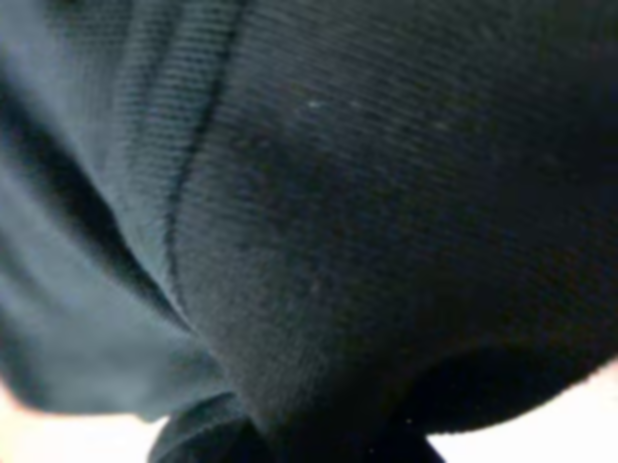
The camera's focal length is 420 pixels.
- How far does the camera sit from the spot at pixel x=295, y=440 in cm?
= 6.2
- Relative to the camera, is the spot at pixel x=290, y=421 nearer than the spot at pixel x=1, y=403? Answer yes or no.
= Yes.
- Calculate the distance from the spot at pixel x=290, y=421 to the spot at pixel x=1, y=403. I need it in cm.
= 32.5
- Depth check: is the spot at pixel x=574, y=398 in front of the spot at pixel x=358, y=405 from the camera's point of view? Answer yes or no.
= No.
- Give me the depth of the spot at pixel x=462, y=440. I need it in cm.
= 11.5
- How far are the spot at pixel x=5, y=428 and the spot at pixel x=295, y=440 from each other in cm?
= 34.7
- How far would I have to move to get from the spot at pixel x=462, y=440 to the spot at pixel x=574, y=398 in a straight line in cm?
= 3.3
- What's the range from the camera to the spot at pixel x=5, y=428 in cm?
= 30.9
